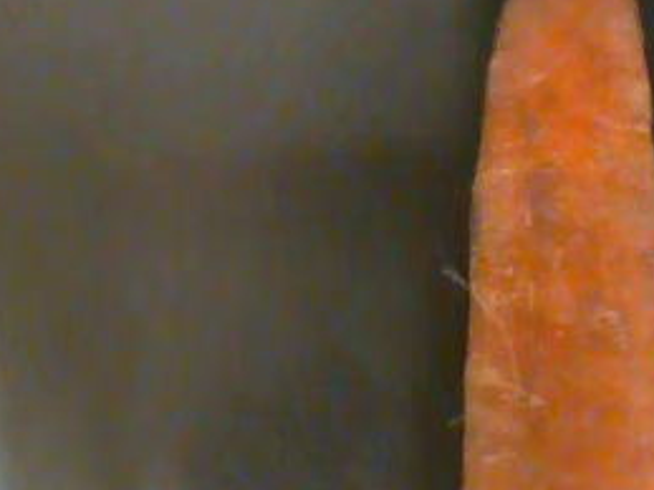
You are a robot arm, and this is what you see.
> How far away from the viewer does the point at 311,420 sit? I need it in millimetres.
101 millimetres
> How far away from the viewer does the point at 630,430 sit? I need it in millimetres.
73 millimetres
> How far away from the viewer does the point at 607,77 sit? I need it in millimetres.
76 millimetres
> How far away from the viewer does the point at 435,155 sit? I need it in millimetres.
97 millimetres
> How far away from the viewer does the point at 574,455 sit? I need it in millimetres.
73 millimetres
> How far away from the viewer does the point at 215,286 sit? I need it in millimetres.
102 millimetres
